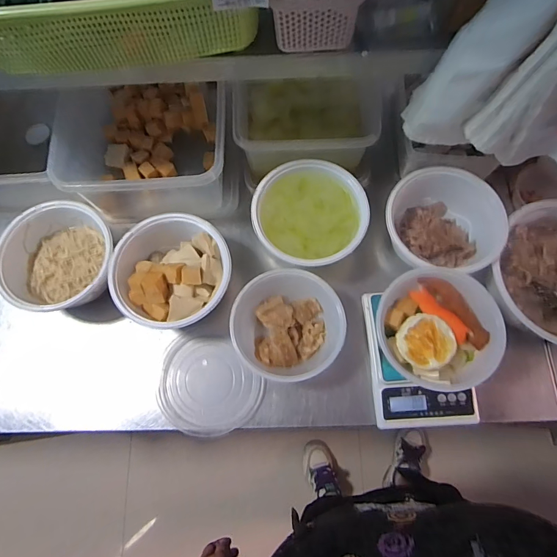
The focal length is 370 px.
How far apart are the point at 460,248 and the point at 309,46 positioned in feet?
1.282

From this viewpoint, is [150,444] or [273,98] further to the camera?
[150,444]

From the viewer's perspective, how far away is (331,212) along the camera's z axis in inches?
23.59

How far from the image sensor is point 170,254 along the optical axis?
602mm

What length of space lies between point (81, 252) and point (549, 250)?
0.761 metres

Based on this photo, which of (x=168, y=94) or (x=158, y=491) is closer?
(x=168, y=94)

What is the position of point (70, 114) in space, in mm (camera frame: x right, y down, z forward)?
(-342, -269, 610)

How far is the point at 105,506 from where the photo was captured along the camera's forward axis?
120.6 centimetres

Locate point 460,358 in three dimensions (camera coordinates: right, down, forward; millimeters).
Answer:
(252, 110, 514)

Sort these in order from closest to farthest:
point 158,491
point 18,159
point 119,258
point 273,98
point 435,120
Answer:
point 435,120
point 119,258
point 273,98
point 18,159
point 158,491

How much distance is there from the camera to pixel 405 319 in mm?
520

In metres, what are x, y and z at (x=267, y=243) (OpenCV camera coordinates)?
(-0.017, -0.053, 0.570)

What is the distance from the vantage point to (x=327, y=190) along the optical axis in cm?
60.7

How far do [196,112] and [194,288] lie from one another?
1.133 ft

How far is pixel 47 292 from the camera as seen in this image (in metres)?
0.601

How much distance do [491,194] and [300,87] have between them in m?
0.386

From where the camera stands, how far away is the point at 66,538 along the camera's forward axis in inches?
46.79

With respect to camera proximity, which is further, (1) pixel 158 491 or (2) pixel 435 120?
(1) pixel 158 491

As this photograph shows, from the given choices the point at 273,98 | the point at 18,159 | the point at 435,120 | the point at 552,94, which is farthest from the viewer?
the point at 18,159

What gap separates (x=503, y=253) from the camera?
0.582 m

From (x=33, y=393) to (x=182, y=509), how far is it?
87.4 cm

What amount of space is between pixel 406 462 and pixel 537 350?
2.484ft

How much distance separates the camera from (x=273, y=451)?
1.304 meters
